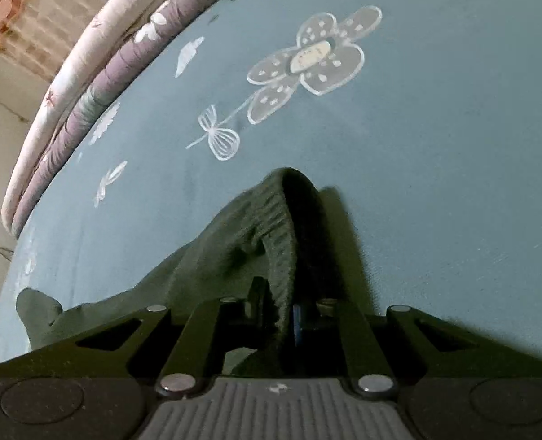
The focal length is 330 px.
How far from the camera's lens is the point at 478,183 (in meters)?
0.141

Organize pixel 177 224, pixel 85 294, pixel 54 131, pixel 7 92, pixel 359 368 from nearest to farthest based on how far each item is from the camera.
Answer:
pixel 359 368 < pixel 177 224 < pixel 85 294 < pixel 54 131 < pixel 7 92

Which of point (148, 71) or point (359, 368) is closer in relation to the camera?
point (359, 368)

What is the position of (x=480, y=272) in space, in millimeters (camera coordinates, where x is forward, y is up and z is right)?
(125, -24, 91)

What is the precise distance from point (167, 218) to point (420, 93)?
25.2 centimetres

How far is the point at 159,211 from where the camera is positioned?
0.343 metres

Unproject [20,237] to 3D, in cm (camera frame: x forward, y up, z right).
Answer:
(127.0, -9.5, -119.2)

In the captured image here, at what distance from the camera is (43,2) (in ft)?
5.520

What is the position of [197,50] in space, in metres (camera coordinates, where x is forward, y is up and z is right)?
(0.541, 0.303, -0.135)

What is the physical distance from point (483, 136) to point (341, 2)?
25.1 cm

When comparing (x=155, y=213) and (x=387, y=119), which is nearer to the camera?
(x=387, y=119)

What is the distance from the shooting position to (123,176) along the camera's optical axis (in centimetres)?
48.2

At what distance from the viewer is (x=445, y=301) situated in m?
0.131

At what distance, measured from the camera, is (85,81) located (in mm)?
872

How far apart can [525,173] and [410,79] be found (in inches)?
4.22

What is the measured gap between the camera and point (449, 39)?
0.189 m

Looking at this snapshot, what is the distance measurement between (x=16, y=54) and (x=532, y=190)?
127.11 inches

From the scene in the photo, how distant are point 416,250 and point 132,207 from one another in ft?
1.155

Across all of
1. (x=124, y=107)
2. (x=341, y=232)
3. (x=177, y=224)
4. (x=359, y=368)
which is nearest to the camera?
(x=359, y=368)

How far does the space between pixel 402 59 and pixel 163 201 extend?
0.883ft

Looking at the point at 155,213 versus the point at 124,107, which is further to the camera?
the point at 124,107

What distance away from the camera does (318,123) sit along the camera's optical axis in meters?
0.238

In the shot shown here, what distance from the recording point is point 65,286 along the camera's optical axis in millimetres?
472
